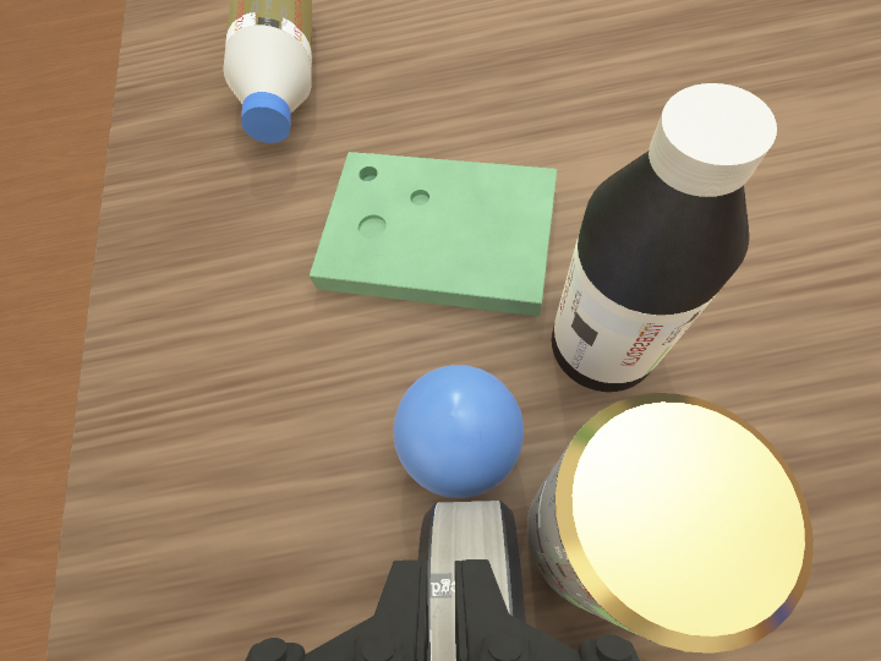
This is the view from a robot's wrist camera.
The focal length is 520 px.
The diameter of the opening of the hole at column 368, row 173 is 0.5 in.
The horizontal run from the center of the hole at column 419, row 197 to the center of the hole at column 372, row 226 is 1.4 in.
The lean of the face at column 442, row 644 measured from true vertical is 83°.
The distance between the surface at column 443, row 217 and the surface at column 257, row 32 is 6.7 in.
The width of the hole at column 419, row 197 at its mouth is 0.5 in.
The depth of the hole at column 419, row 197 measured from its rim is 0.2 in.
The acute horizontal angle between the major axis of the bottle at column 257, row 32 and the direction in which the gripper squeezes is 85°.
